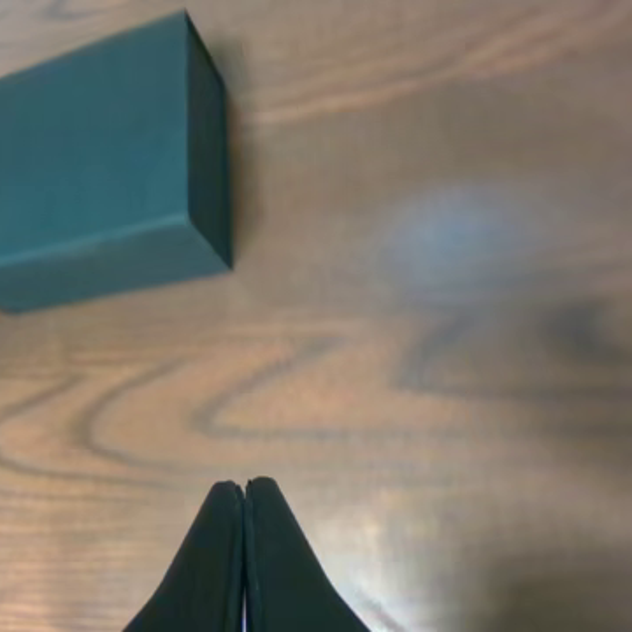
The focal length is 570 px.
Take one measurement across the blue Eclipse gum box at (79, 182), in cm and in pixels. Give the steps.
Actual size ≈ 19.0 cm
Endpoints: (55, 59), (102, 293)
Size in pixels = √((102 − 55)² + (293 − 59)²) = 239 px
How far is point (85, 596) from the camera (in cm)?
37.5
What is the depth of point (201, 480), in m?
0.374
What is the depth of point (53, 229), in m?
0.386
